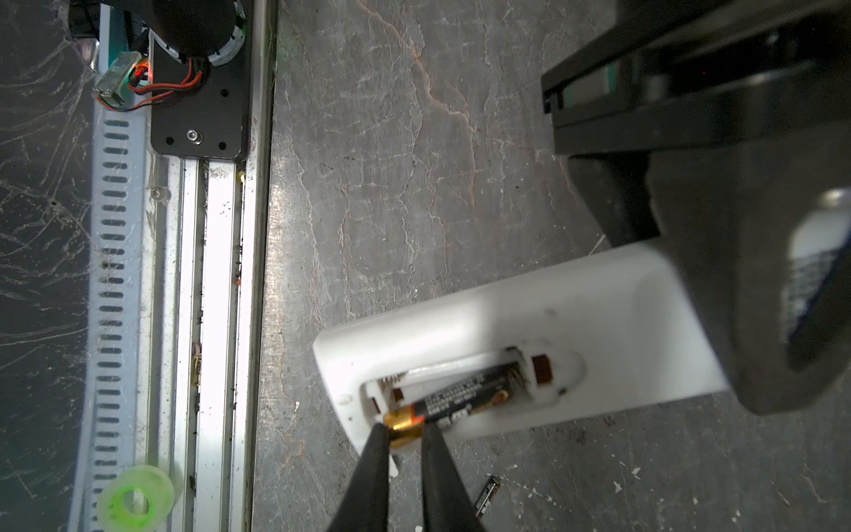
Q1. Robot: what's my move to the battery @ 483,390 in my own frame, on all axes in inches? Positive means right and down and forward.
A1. 1.0, -0.5, 0.2

